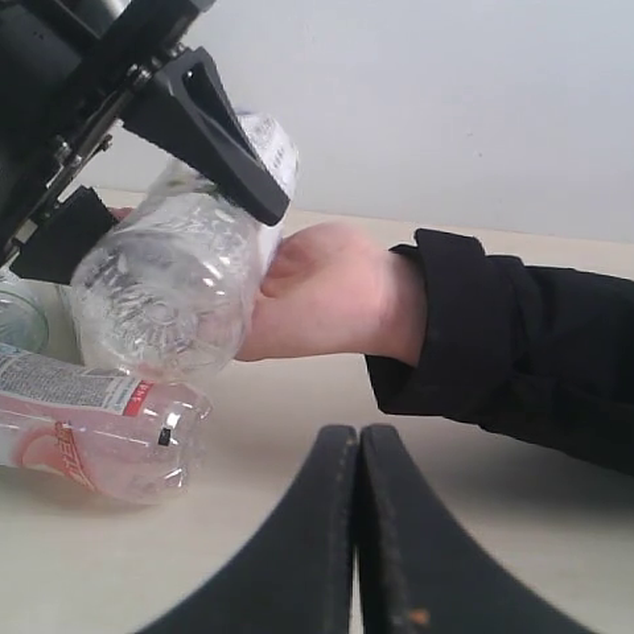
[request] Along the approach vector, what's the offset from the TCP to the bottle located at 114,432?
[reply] 0.148m
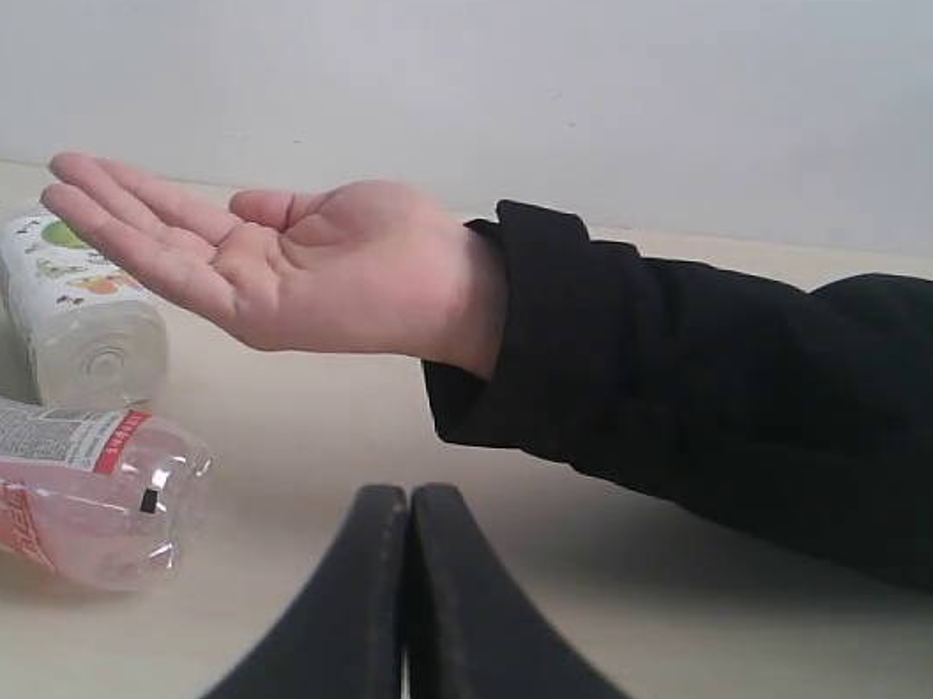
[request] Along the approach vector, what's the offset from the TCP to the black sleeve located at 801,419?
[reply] 0.146m
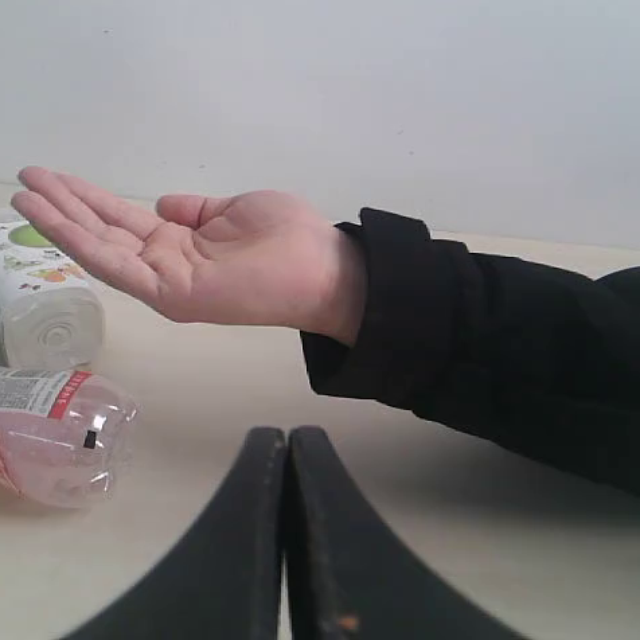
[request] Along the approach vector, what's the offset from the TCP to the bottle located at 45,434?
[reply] 0.148m
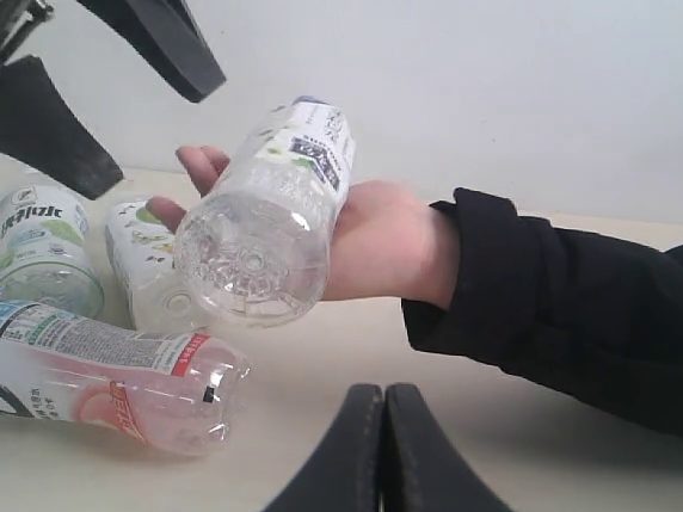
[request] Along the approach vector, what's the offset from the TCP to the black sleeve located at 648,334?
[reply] 0.154m
